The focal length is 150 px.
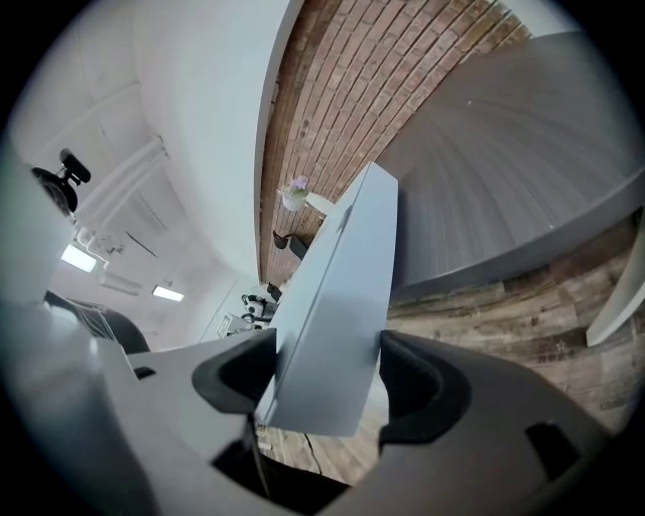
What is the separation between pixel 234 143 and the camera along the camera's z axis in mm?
791

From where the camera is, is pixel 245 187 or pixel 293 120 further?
pixel 245 187

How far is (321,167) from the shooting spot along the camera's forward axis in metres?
0.899

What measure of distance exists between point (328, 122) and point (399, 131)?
37.0 centimetres

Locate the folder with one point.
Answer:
(338, 312)

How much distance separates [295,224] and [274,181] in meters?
0.484

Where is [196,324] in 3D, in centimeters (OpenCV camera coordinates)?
(-370.1, 193.7, 342.7)

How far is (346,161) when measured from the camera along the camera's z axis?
80.2 centimetres

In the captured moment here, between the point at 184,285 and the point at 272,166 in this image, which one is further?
the point at 184,285

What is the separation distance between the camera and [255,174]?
3.263ft

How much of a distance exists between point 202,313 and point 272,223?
4.082 m

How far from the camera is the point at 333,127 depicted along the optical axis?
664mm

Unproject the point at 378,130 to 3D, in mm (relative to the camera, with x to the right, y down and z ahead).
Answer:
(270, -625, 594)

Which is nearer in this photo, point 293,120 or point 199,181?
point 293,120

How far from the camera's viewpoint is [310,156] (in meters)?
0.857

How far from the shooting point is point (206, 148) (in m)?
0.885

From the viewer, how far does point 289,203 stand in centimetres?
83.4

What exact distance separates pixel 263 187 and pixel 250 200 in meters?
0.160
